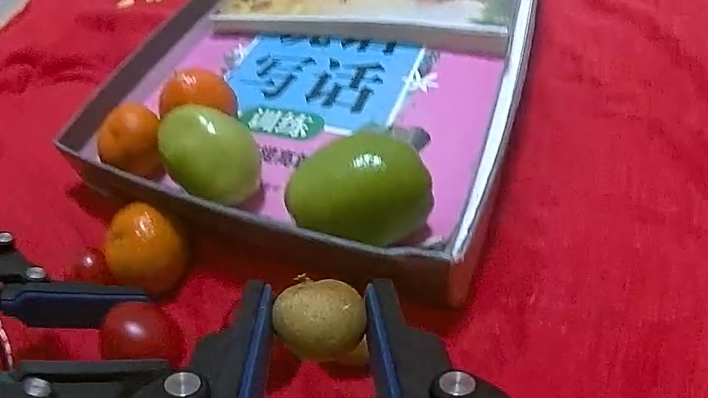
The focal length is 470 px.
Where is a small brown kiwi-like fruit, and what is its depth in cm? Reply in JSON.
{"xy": [319, 318], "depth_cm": 10.7}
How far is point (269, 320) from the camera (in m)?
0.103
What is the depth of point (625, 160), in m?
0.181
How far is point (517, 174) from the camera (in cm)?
19.2
